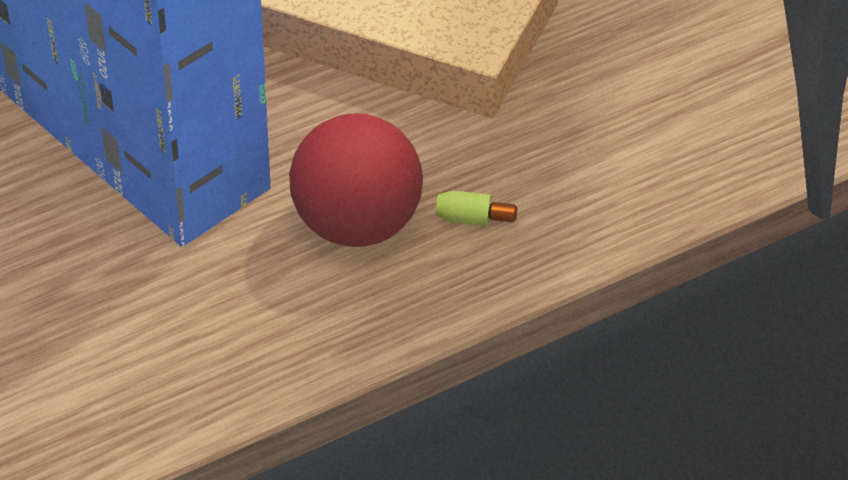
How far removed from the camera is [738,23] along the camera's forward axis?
3.764 feet

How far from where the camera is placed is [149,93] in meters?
0.964

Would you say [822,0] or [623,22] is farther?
[623,22]

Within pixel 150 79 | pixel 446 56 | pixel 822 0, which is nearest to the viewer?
pixel 822 0

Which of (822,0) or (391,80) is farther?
(391,80)

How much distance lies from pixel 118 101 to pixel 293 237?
112 millimetres

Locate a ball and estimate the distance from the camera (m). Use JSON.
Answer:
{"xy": [356, 180], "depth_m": 0.988}

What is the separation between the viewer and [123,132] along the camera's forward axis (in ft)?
3.313

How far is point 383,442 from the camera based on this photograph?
210.6 centimetres

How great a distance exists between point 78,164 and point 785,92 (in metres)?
0.373

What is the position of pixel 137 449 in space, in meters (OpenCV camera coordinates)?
(-0.130, 0.095, 0.953)

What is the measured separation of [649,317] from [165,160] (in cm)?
128.6

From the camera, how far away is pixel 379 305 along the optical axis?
101.1 cm

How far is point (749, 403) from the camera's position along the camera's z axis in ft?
7.045

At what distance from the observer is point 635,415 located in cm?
213.4

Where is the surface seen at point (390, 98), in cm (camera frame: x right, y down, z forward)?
(-1.8, -7.5, 110.4)

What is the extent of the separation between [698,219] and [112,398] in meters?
0.306

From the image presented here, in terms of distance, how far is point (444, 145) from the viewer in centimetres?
108.2
